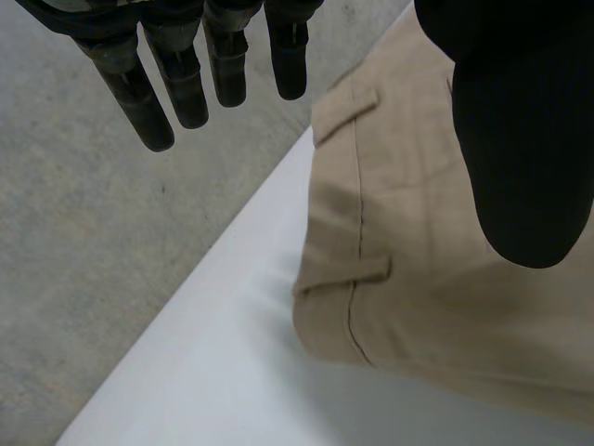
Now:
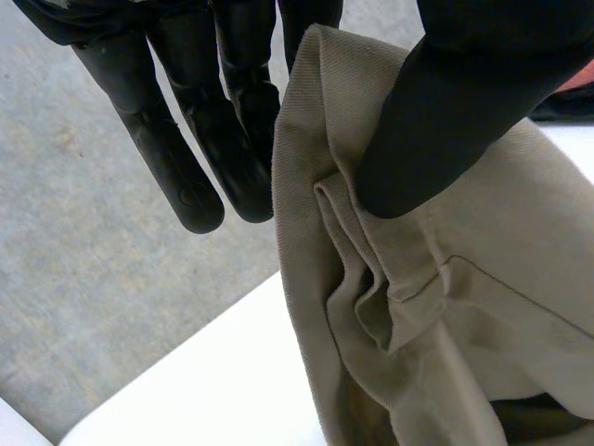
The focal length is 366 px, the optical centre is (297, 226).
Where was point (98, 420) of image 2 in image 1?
[85, 424]
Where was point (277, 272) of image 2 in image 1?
[276, 168]
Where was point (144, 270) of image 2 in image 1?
[88, 202]
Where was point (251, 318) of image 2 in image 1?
[262, 220]
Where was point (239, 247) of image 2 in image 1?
[216, 144]
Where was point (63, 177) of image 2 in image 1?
out of view
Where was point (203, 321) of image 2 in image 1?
[196, 256]
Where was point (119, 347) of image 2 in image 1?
[86, 320]
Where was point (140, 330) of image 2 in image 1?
[110, 288]
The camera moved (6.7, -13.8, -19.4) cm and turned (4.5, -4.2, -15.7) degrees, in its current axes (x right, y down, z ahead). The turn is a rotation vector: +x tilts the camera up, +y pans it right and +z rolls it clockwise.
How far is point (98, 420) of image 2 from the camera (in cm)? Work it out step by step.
Match in image 1: (85, 424)
Lens distortion: small
Corrected for the turn = (85, 424) rotated by (-4.5, 4.2, 15.7) degrees = (63, 390)
Parallax in x = 63 - 98 = -35 px
Pixels from centre = 63 - 297 = -234 px
Depth = (focal length × move right - pixels from centre × move ahead) / parallax = (366 × 6.7 - (-234) × (-19.4)) / (-35) = (2452.2 - 4539.6) / (-35) = -2087.4 / (-35) = 59.6 cm
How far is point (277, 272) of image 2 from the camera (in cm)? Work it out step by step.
Match in image 1: (276, 168)
Lens distortion: small
Corrected for the turn = (276, 168) rotated by (-4.5, 4.2, 15.7) degrees = (315, 197)
Parallax in y = 197 - 272 = -75 px
Pixels from centre = 197 - 226 = -29 px
Depth = (focal length × move down - pixels from centre × move ahead) / parallax = (366 × (-13.8) - (-29) × (-19.4)) / (-75) = (-5050.8 - 562.6) / (-75) = -5613.4 / (-75) = 74.8 cm
